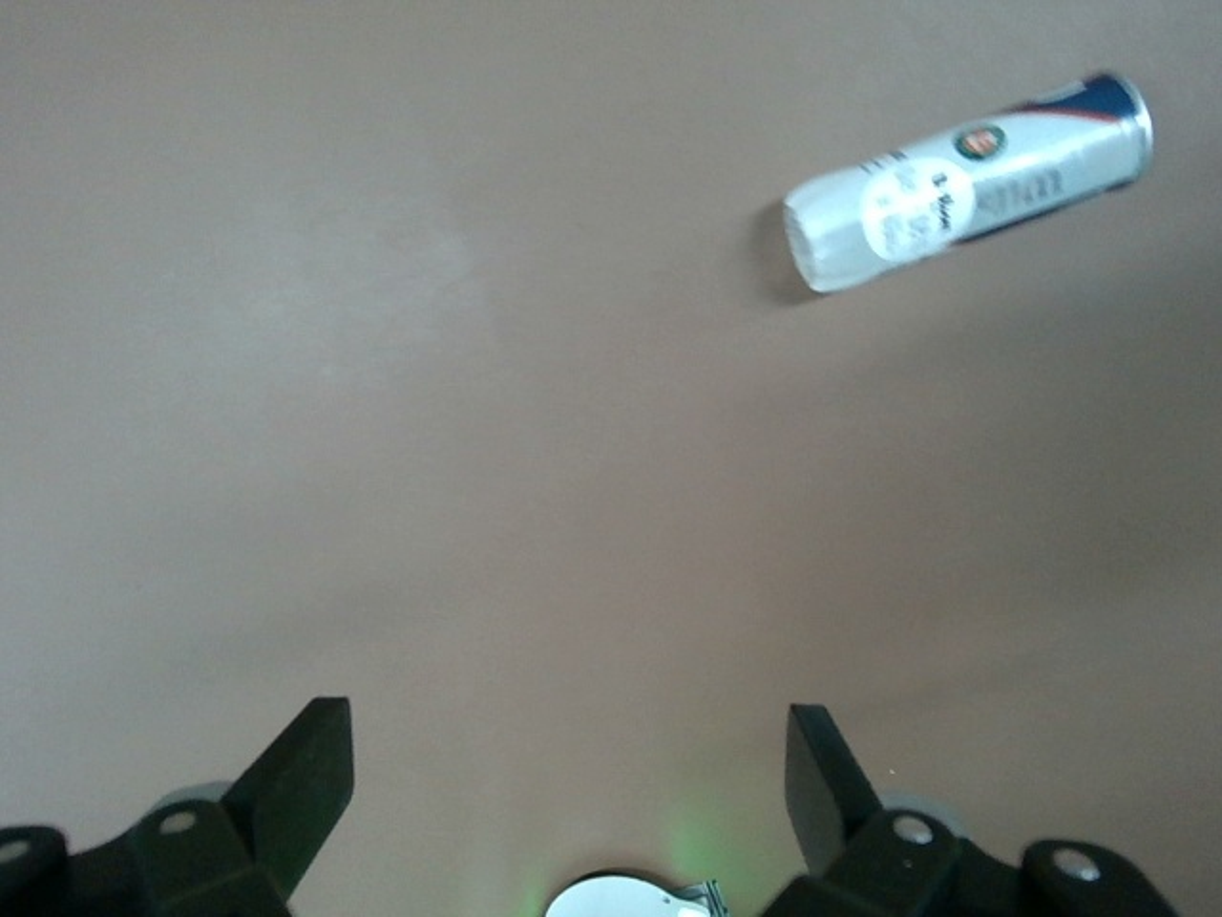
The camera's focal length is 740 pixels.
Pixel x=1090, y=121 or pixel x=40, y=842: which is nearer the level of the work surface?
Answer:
pixel x=1090, y=121
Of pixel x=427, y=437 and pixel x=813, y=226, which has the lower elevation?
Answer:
pixel x=427, y=437
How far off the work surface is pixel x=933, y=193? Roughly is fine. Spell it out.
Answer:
seven centimetres
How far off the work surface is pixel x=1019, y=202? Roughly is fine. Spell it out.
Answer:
seven centimetres
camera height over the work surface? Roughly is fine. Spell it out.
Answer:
fifty-seven centimetres
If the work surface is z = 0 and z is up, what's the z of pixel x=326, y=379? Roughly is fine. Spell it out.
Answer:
zero centimetres
